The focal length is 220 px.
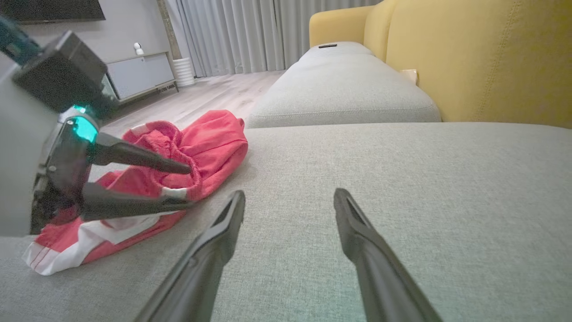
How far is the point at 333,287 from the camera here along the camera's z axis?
6.17 inches

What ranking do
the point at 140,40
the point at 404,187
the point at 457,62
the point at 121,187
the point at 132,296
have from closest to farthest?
the point at 132,296, the point at 121,187, the point at 404,187, the point at 457,62, the point at 140,40

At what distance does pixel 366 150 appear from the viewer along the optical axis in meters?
0.298

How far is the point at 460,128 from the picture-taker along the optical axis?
1.144 ft

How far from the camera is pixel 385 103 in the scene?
592mm

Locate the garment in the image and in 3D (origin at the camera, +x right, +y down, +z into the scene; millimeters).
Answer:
(210,139), at (-92, -48, 268)

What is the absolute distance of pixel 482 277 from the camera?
148 mm

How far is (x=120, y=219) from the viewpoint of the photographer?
0.205m

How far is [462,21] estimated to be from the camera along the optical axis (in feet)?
1.715

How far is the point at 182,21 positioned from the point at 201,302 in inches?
178.88

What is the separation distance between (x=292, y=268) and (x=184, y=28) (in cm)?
449.0

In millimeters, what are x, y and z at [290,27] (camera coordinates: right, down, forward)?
(58, -2278, 3266)

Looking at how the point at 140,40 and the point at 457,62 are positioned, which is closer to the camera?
the point at 457,62

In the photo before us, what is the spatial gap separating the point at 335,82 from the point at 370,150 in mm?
531

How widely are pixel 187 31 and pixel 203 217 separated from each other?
4375mm

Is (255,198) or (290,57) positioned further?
(290,57)

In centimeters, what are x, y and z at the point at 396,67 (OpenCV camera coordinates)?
(57.1, -57.8, 113.1)

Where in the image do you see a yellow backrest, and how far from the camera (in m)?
(468,53), 0.500 m

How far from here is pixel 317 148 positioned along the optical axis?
12.56 inches
